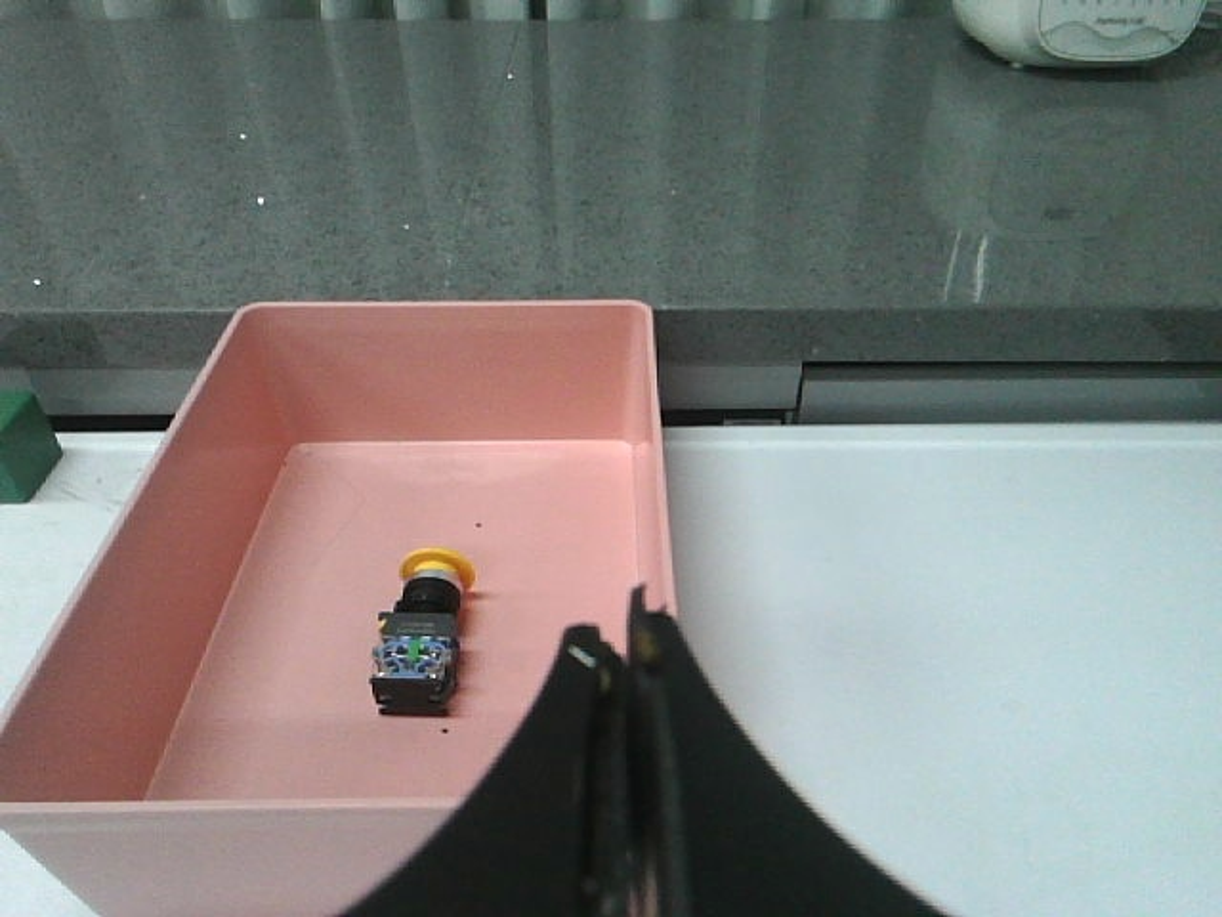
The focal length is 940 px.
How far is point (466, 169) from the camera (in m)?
0.72
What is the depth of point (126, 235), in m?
0.63
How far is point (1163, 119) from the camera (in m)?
0.79
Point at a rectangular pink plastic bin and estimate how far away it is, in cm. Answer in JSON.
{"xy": [201, 763], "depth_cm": 42.3}
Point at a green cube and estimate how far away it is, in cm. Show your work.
Location: (31, 449)
Edges: (30, 392), (30, 499)
Size in pixels = 499 - 392 = 107 px
Physical size ≈ 6.4 cm
Distance from the camera = focal length * physical size / size in pixels = 940 * 6.4 / 107 = 56.2 cm
